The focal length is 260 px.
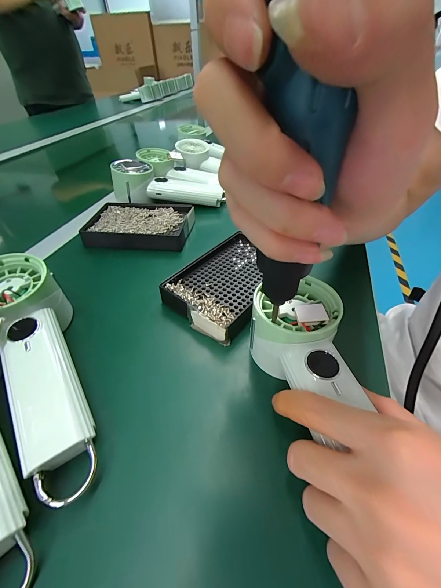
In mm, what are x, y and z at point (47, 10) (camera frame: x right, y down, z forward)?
(-755, -1234, 1137)

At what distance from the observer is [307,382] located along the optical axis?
6.61 inches

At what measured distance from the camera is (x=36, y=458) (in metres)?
0.151

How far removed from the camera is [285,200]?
9.8cm

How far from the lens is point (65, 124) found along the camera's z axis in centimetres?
131.6

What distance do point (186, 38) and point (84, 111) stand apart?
143.6 cm

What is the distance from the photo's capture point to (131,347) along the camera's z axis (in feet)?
0.955

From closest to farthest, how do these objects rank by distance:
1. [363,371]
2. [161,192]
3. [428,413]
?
[363,371] < [428,413] < [161,192]

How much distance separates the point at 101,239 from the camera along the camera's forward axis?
350 mm

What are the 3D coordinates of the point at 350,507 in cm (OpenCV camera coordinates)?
(5.3, 8.7, 10.6)

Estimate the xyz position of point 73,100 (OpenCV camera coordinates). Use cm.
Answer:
(-70.3, -92.7, 125.3)

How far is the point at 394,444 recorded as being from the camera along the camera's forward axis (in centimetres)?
10.2

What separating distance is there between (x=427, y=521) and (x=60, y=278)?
1.182ft

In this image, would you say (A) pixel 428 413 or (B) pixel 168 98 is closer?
(A) pixel 428 413

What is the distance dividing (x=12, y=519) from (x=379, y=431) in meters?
0.182

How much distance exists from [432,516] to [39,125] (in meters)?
1.732

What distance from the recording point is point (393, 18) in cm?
6.2

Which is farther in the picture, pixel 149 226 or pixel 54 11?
pixel 54 11

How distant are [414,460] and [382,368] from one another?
13.6 cm

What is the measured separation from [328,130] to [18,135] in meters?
1.727

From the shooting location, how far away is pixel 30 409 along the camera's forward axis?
17.2 centimetres

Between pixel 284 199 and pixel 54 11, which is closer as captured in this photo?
pixel 284 199

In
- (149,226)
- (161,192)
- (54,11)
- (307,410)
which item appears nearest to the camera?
(307,410)
